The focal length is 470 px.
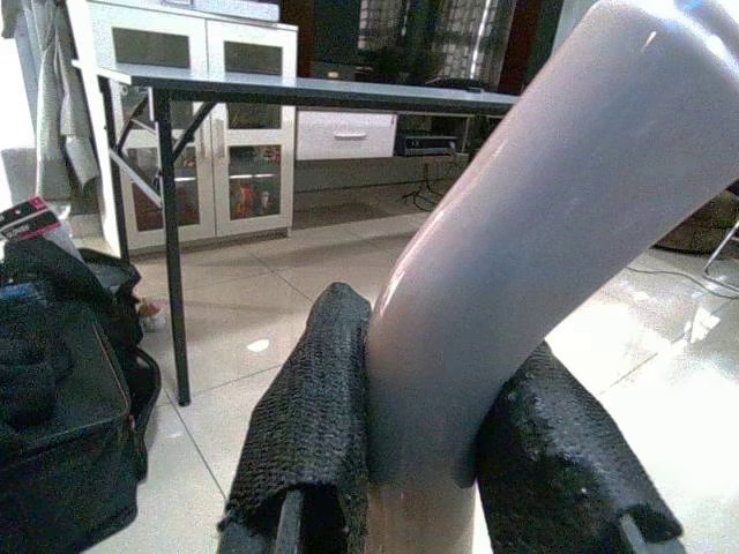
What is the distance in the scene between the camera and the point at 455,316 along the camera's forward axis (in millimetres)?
61

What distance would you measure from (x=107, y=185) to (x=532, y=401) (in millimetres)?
1774

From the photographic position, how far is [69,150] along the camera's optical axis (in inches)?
62.69

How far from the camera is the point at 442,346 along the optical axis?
6.2 centimetres

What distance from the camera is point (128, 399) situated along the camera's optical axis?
766 mm

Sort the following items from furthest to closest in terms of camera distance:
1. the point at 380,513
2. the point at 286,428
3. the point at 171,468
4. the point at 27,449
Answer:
the point at 171,468 → the point at 27,449 → the point at 380,513 → the point at 286,428

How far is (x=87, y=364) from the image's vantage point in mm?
817

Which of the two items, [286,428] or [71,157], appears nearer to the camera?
[286,428]

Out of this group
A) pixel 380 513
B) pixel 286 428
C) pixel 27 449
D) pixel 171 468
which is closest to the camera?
pixel 286 428

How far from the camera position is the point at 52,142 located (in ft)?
5.23

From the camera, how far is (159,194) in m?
0.94

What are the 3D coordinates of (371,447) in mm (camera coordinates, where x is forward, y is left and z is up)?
(71, 0, -27)

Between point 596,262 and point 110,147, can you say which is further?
point 110,147

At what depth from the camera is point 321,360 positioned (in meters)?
0.06

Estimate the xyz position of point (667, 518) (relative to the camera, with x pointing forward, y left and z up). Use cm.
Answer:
(5.6, -3.6, -3.0)

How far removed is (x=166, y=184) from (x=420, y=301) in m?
0.91

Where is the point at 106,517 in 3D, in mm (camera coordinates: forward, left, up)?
(765, 430, -407)

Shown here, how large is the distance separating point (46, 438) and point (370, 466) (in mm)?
766

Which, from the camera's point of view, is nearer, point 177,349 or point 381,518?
point 381,518

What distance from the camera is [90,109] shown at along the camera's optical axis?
1577 millimetres

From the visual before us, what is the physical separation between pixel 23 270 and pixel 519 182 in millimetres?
1178

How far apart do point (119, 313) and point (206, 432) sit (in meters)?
0.38
